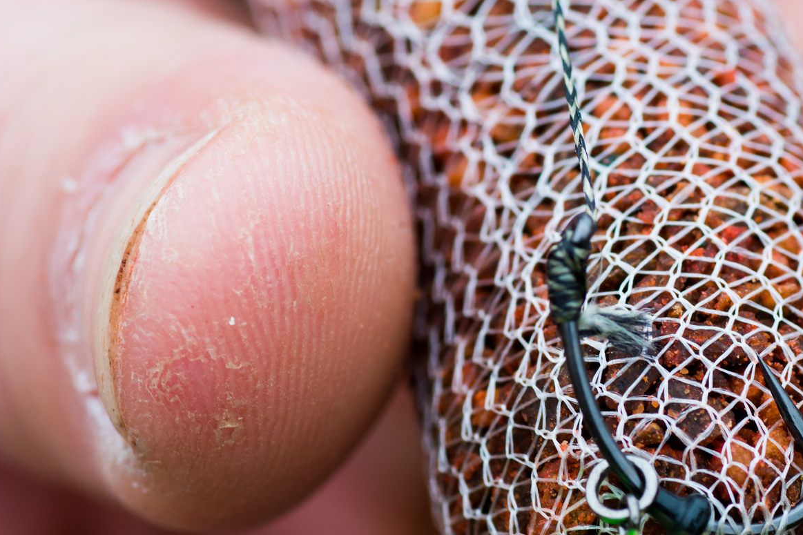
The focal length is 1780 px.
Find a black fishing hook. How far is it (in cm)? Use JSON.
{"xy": [668, 502], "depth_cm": 8.4}
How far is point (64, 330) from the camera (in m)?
0.105
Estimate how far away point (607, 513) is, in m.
0.085
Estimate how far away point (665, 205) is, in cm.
9.2
